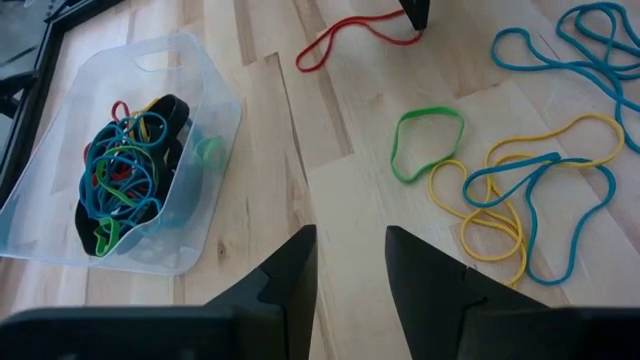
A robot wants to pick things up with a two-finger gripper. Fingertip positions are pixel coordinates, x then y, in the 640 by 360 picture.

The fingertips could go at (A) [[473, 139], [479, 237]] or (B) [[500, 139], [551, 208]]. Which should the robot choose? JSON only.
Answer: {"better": "B", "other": "slips"}

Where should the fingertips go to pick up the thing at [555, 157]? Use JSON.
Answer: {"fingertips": [[509, 138], [519, 239]]}

